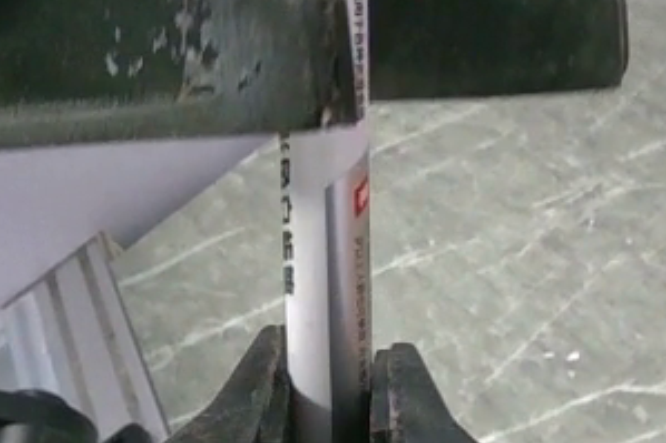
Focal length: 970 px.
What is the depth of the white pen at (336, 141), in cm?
11.1
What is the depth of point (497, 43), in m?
0.136
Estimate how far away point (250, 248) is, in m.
0.648
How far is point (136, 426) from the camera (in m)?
0.588
